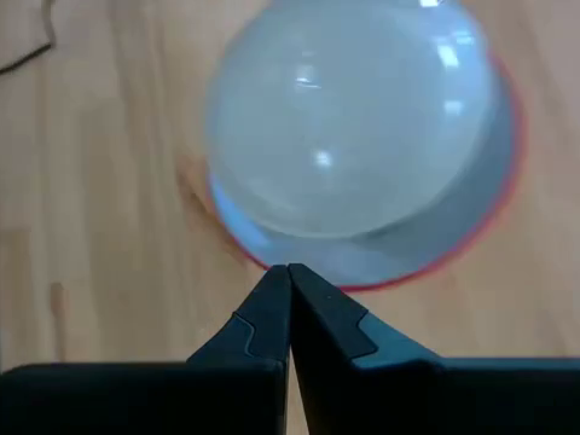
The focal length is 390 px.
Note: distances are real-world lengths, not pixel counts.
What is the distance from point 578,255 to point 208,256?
0.809 ft

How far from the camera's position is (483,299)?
260mm

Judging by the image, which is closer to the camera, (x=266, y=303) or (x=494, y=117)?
(x=266, y=303)

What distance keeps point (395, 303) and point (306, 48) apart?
0.192 metres

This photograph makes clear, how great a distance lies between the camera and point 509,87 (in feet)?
0.909

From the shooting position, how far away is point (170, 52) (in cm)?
34.1

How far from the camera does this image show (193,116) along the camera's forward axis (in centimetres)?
32.6

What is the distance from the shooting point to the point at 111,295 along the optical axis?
0.317 meters

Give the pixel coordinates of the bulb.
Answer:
(354,121)

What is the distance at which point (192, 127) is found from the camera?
1.066ft

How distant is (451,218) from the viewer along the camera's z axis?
27.1 cm

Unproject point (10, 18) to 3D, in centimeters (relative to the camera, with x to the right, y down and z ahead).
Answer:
(-29.8, -21.2, 39.3)

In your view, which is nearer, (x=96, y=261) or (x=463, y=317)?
(x=463, y=317)

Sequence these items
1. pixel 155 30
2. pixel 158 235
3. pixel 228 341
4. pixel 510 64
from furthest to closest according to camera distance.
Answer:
pixel 155 30, pixel 158 235, pixel 510 64, pixel 228 341

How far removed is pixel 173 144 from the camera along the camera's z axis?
0.326 m

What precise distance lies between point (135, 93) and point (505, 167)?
0.300 meters

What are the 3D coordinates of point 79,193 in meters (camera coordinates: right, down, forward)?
(-0.190, -0.021, 0.340)

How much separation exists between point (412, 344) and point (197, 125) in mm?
294
